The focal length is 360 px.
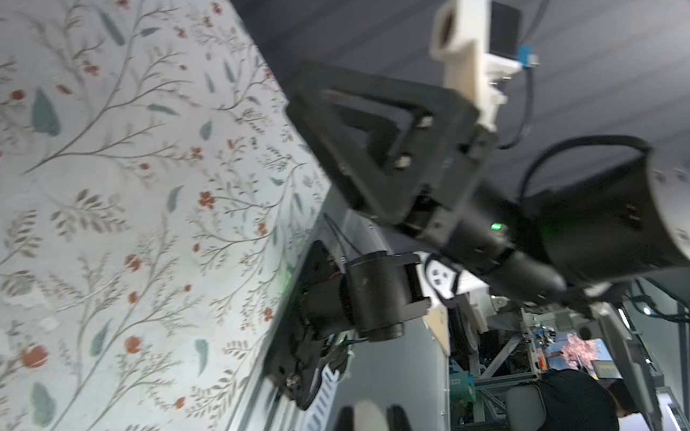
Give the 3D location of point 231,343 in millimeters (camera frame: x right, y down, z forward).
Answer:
(-104, 111, 341)

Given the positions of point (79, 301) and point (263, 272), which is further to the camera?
point (263, 272)

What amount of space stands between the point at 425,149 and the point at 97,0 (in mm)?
330

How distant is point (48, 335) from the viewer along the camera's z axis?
23.0cm

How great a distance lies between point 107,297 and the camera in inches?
10.40

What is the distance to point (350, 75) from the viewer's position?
0.178m

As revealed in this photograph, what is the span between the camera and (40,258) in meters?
0.238

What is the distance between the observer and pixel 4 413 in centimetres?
20.3

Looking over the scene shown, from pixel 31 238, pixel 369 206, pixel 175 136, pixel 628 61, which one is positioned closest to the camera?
pixel 369 206

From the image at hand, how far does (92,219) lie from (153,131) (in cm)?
9.9

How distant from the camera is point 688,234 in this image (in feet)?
0.551

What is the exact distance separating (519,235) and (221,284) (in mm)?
269

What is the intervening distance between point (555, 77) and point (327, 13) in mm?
361

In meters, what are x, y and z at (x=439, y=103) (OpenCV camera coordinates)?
(0.046, -0.050, 0.171)

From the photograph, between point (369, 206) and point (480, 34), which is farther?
point (480, 34)

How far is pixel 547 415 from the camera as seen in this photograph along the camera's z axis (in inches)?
84.13

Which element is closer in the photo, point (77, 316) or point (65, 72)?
point (77, 316)

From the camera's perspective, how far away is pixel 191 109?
0.385 m

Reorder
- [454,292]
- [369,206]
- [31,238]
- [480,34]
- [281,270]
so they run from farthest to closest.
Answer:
[281,270] → [454,292] → [31,238] → [480,34] → [369,206]

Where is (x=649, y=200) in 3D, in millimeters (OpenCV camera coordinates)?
(150, -7, 167)

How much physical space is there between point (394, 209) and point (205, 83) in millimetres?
332

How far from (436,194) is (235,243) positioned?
27.0 centimetres

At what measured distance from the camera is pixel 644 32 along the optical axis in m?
0.480
